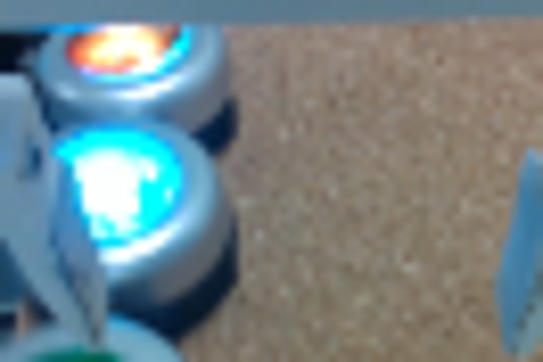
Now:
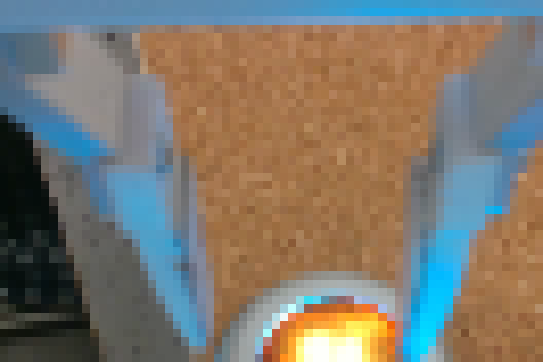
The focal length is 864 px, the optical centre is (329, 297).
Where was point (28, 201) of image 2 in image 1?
hidden
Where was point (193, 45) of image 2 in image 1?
out of view
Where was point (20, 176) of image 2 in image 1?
hidden
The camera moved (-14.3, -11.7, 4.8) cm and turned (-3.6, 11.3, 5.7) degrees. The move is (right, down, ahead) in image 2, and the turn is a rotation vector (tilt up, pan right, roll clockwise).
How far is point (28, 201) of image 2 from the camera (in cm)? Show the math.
Same point in image 1: hidden, so can't triangulate
Depth ≈ 169.5 cm
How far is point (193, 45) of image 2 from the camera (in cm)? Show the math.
Same point in image 1: out of view, so can't triangulate
Depth ≈ 37.4 cm
